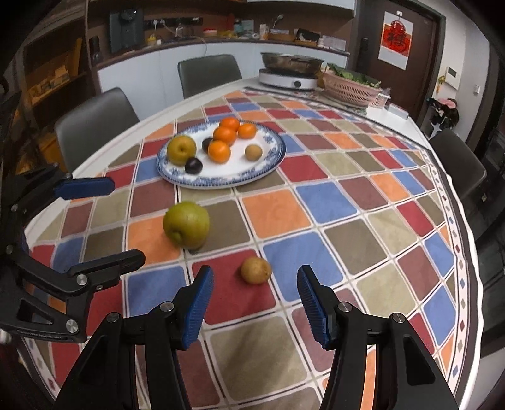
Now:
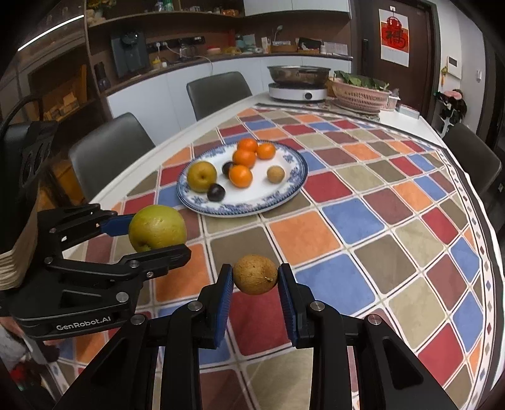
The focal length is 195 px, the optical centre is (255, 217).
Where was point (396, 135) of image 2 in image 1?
[380, 130]
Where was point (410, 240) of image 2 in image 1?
[382, 227]
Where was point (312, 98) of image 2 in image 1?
[301, 86]
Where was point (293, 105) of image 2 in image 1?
[281, 92]
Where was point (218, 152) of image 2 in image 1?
[201, 129]
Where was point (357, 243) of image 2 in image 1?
[327, 223]
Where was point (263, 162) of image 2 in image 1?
[242, 141]
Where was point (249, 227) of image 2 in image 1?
[222, 199]
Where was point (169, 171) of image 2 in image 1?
[151, 144]
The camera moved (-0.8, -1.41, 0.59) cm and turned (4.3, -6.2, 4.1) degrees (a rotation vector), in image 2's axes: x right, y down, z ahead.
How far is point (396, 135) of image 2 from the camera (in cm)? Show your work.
In image 1: (380, 130)
Lens distortion: too large to triangulate
Estimated depth ≈ 42.7 cm
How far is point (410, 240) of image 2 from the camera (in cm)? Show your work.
In image 1: (382, 227)
Lens distortion: too large to triangulate
Estimated depth ≈ 19.8 cm
